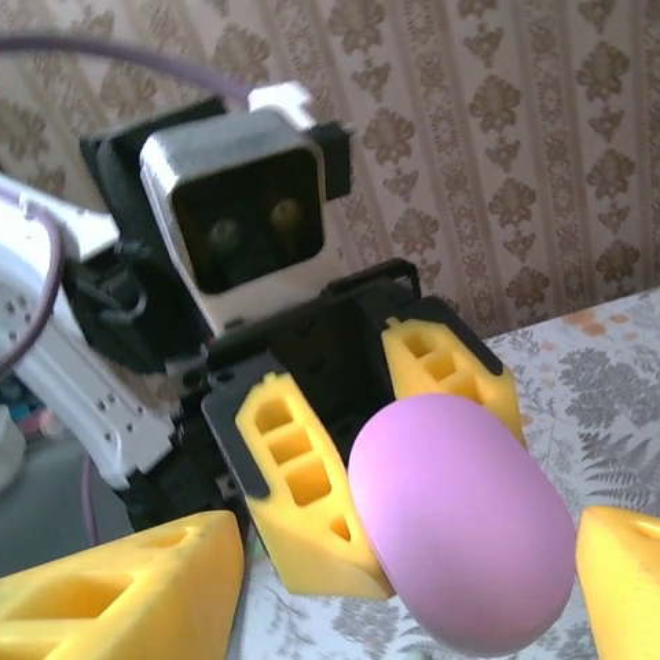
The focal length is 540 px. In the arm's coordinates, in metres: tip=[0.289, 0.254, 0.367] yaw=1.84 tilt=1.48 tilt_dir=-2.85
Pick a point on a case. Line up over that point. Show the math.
Case: pixel (461, 536)
Where the gripper would land: (444, 621)
Offset right in the picture ~ 0.007 m
Offset up in the picture ~ 0.013 m
Picture right, in the arm's axes = (cos(yaw), sin(yaw)) = (cos(1.84), sin(1.84)) = (-0.266, 0.964)
Picture up, in the arm's axes = (-sin(yaw), cos(yaw)) = (-0.964, -0.266)
Move = offset right * picture right + offset up * picture up = 0.007 * (-0.266, 0.964) + 0.013 * (-0.964, -0.266) = (-0.014, 0.003) m
Goal = tip + move = (0.289, 0.254) + (-0.014, 0.003) = (0.275, 0.257) m
Distance to move = sqrt((-0.014)**2 + 0.003**2) = 0.014 m
Lined up to begin with (within 0.02 m)? 0.014 < 0.02, so yes
